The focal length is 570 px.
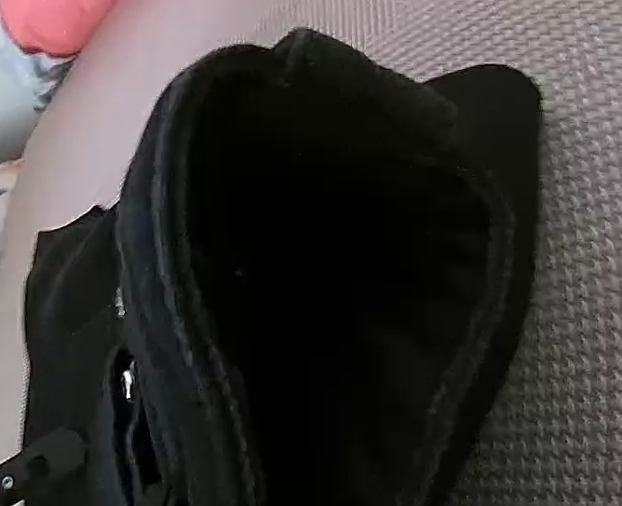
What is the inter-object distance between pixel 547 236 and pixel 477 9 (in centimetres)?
7.5

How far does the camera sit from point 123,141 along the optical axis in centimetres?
36.7

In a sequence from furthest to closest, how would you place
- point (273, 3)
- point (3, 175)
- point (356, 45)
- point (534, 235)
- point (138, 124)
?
point (3, 175) → point (138, 124) → point (273, 3) → point (356, 45) → point (534, 235)

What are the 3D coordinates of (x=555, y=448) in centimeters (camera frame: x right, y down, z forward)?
(4.8, 3.6, 9.8)

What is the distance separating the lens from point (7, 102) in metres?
0.865

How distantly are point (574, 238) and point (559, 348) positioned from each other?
2.3 cm

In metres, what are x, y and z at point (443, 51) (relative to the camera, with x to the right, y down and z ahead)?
(0.038, -0.059, 0.156)

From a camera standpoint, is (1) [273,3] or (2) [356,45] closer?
(2) [356,45]

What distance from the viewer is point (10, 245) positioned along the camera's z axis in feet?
2.190

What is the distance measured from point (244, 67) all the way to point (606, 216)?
0.245ft

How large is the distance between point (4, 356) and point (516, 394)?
57.7 cm

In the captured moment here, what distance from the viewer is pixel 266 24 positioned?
0.814ft

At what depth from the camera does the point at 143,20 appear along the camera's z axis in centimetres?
42.9

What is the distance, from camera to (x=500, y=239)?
0.343ft

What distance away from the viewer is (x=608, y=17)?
0.115 m

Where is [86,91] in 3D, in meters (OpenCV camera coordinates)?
(-0.219, -0.167, 0.524)

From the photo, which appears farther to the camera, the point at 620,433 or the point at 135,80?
the point at 135,80

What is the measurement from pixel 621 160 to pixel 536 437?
5.9 centimetres

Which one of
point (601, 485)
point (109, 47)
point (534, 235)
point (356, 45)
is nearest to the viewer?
point (601, 485)

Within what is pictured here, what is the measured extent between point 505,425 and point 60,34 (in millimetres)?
666

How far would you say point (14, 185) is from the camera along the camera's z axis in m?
0.784

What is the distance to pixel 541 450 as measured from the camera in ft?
0.329

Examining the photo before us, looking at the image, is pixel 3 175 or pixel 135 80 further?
pixel 3 175
